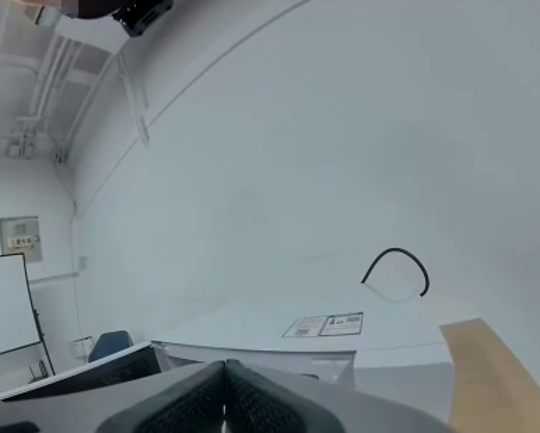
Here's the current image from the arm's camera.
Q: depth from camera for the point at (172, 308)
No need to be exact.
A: ~1037 millimeters.
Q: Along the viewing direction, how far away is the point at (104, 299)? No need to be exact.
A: ~1454 millimeters.
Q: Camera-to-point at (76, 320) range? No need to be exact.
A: ~1517 millimeters.
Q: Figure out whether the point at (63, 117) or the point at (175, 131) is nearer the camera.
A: The point at (175, 131).
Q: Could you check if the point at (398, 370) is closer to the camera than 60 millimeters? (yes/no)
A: No.
